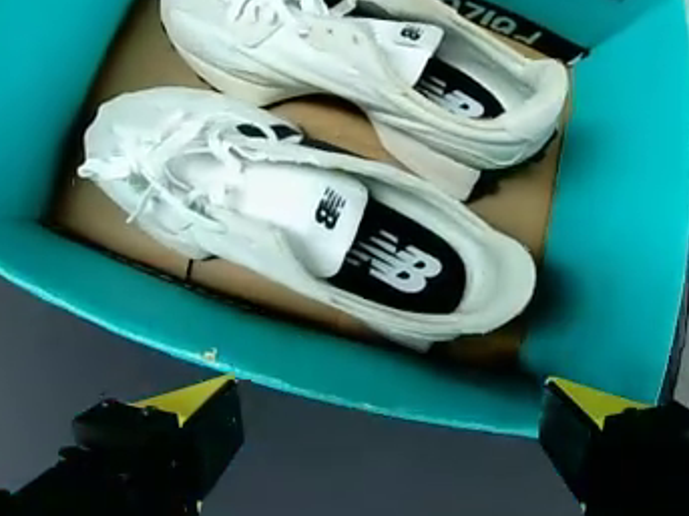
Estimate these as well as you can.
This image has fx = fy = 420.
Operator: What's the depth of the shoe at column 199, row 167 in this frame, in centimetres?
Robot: 20 cm, roughly.
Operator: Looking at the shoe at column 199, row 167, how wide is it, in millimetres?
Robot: About 69 mm across.
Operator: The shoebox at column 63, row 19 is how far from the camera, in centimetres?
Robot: I'd say 20 cm.
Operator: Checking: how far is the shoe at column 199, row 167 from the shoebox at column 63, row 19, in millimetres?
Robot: About 171 mm, straight-line.
